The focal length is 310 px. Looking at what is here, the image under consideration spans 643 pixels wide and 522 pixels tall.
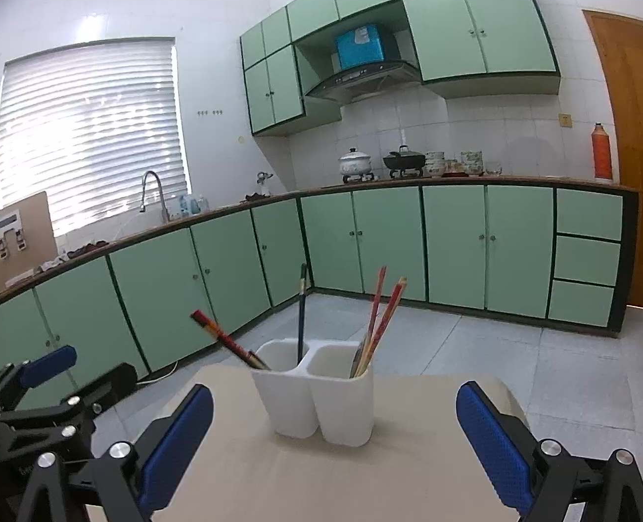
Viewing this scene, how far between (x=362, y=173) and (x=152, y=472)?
214.2cm

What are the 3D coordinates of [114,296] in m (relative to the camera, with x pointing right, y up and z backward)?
(-1.031, -0.143, -1.244)

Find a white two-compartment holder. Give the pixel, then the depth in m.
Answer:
(319, 401), 0.322 m

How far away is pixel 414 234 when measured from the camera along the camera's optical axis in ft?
5.517

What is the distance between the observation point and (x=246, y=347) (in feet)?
5.446

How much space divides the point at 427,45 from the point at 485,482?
1886mm

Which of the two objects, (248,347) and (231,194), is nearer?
(248,347)

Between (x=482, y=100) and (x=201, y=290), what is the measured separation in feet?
6.964

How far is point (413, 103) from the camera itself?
1934 millimetres

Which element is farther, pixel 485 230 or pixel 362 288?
pixel 362 288

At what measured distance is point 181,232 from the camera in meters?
1.499

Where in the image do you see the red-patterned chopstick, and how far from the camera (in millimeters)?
(391, 307), 301 millimeters

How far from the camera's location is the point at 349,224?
1963 millimetres

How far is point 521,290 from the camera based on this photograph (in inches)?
52.37

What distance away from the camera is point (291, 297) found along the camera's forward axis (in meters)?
2.195

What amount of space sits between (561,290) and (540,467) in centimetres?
159.8

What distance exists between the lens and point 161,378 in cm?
142.1

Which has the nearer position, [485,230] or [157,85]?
[485,230]

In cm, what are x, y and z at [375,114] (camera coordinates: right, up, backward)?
(40.5, 115.9, -215.9)

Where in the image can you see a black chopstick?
(302,307)
